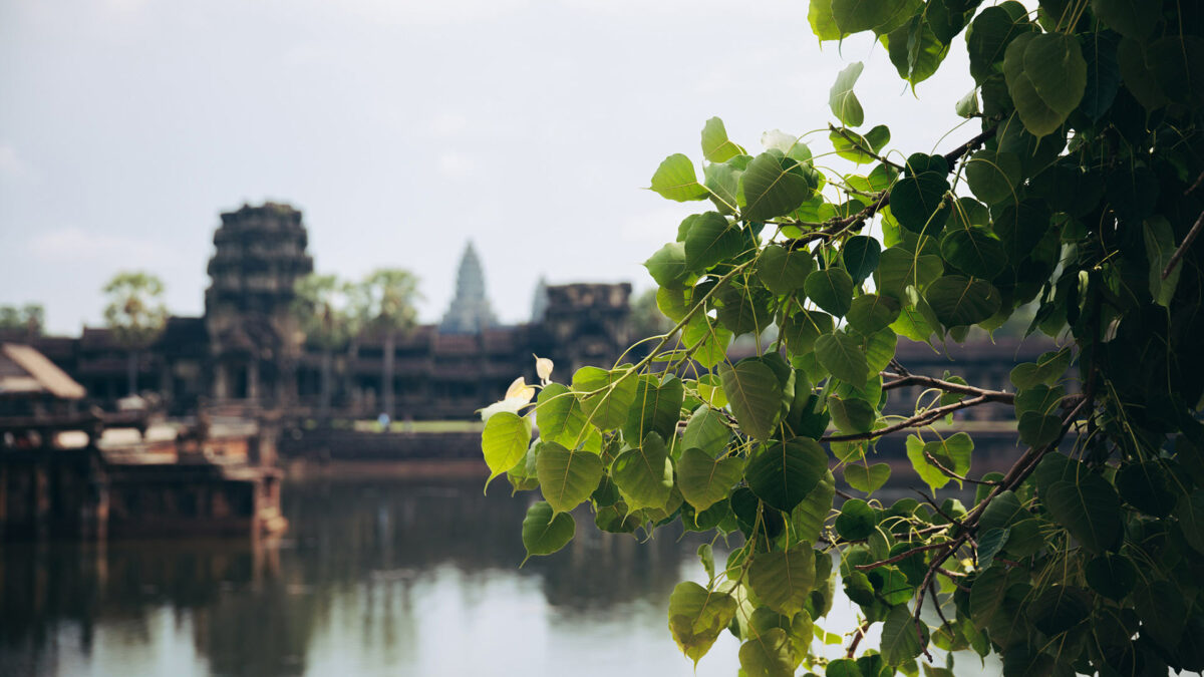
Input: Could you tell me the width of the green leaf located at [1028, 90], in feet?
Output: Approximately 0.3ft.
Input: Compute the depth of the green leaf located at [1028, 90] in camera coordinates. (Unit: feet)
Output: Approximately 4.1ft.
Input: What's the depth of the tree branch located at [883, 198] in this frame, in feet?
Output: Approximately 4.7ft.
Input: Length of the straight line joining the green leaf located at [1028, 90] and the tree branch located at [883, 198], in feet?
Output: Approximately 0.8ft.
